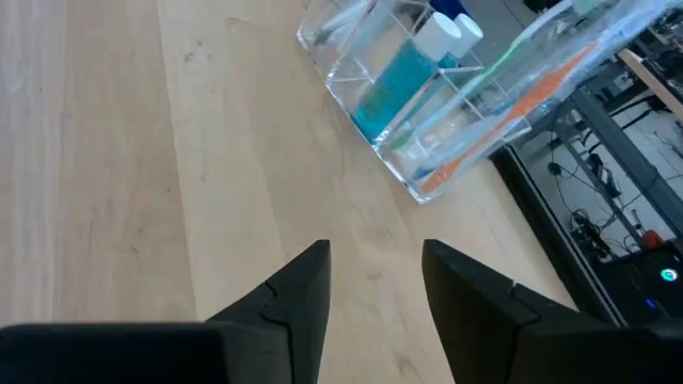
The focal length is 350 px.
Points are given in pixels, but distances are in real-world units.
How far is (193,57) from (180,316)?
0.17 meters

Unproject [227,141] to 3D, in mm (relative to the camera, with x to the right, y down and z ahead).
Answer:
(-68, -31, 205)

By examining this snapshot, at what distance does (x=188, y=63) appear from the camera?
221 mm

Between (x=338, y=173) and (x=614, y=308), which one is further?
(x=614, y=308)

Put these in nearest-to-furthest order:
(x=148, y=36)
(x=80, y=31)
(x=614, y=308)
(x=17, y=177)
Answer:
(x=17, y=177), (x=80, y=31), (x=148, y=36), (x=614, y=308)

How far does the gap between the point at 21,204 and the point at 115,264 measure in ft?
0.14

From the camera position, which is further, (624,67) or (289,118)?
(624,67)

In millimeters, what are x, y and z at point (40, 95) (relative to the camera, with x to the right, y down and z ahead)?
(-144, -47, 163)

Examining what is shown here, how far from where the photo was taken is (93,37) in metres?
0.20

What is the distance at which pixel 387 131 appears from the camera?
0.25 m

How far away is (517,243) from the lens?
0.992 feet

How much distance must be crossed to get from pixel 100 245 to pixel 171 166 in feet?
0.17

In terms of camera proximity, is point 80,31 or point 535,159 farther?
point 535,159

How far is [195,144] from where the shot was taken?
19.3 cm

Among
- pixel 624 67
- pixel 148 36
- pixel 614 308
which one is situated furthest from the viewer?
pixel 624 67

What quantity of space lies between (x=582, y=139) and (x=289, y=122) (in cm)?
300.9

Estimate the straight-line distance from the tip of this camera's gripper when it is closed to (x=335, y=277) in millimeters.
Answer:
89

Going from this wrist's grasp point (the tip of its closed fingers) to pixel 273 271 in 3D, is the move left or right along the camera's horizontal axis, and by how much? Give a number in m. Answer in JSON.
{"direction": "left", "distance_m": 0.046}

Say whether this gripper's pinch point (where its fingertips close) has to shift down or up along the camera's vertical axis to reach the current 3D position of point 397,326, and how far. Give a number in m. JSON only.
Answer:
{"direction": "down", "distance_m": 0.057}

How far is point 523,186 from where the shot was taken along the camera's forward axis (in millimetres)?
338

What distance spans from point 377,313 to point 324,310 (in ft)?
0.36

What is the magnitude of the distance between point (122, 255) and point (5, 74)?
0.345ft

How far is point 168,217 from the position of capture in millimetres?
164

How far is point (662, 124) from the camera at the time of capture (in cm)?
252.0

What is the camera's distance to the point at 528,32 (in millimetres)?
238

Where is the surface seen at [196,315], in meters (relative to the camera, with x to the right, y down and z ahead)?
(-0.063, 0.052, 0.148)

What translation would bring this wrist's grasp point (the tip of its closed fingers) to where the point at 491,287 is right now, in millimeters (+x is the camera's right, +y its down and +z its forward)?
(21, 1, -37)
